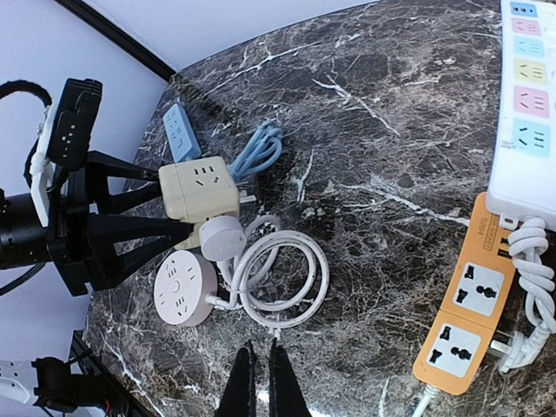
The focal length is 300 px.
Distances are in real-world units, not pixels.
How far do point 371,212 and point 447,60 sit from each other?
0.22 m

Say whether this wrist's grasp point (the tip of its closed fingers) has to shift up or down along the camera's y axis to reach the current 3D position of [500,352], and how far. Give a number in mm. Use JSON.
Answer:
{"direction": "down", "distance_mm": 55}

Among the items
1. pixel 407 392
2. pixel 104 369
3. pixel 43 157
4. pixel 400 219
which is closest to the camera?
pixel 43 157

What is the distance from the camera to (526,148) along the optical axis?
16.5 centimetres

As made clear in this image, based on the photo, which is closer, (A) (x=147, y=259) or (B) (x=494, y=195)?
(B) (x=494, y=195)

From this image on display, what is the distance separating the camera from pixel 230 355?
0.32 metres

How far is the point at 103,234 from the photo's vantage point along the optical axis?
0.17m

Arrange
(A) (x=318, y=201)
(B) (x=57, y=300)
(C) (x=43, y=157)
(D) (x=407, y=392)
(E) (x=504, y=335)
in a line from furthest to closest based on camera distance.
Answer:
(B) (x=57, y=300), (A) (x=318, y=201), (D) (x=407, y=392), (E) (x=504, y=335), (C) (x=43, y=157)

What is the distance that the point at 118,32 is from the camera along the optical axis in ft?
1.97

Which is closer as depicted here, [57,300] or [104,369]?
[104,369]

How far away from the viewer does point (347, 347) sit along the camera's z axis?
0.25 metres

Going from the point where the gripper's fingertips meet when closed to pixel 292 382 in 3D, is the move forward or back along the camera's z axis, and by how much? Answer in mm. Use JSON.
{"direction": "back", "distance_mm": 31}

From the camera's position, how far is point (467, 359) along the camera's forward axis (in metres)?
0.17

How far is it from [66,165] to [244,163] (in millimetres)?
230

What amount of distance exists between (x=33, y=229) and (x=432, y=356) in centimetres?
30.4

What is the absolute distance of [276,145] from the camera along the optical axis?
36.4 centimetres

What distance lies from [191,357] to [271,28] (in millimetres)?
604

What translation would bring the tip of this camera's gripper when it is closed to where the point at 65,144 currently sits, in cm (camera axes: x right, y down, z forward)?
(-11.8, -8.9, 4.7)

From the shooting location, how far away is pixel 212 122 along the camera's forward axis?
19.93 inches

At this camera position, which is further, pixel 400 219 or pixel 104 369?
pixel 104 369

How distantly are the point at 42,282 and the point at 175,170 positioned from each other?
53.1 centimetres

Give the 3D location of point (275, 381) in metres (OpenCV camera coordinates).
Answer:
(0.001, 0.042, 0.064)

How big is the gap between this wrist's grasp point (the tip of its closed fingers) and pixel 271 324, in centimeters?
20.6

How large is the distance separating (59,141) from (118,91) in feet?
2.06

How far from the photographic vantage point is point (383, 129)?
1.016ft

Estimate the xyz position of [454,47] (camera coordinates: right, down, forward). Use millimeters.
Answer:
(231, -202, 285)

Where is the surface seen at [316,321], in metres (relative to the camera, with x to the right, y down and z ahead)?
(0.046, 0.110, 0.277)
